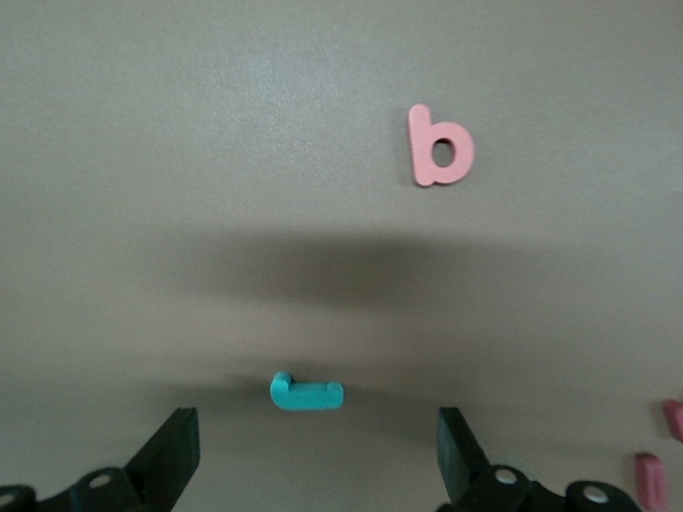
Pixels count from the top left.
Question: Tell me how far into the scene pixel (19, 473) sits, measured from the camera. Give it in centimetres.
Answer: approx. 19.8 centimetres

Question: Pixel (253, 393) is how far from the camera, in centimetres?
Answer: approx. 19.2 centimetres

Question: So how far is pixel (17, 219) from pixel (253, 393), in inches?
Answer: approx. 5.0 inches

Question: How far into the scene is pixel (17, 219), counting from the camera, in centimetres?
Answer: approx. 17.6 centimetres

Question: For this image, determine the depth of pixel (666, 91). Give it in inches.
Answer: approx. 6.7 inches

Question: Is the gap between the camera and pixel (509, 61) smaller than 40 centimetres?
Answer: yes

